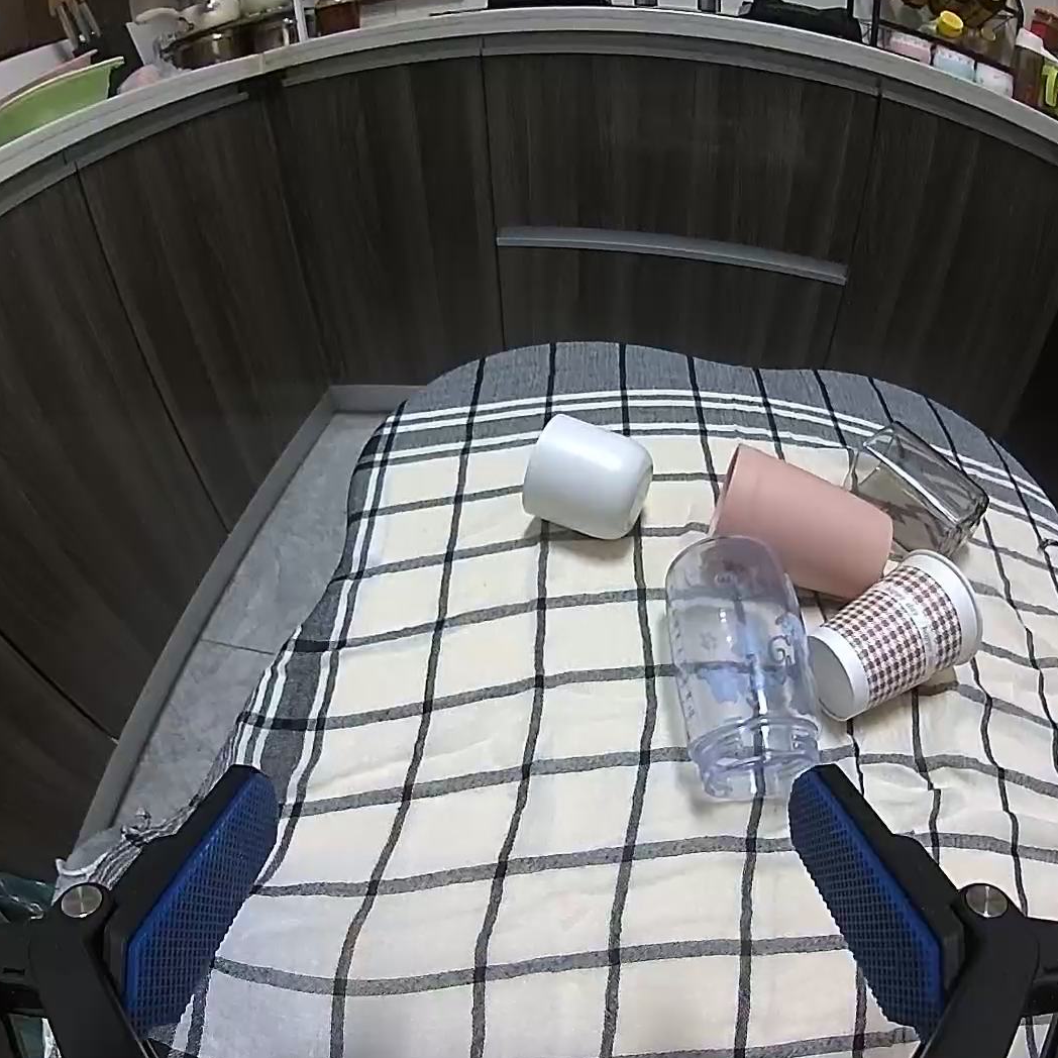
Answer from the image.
Question: In this photo, which way should my eyes move to go from the white cup near 588,481 to the pink cup near 834,540, left or right?
Answer: right

Question: Is pulling the white cup near 588,481 to the right in the photo a way to move it away from the houndstooth paper cup near 919,622?
Answer: no

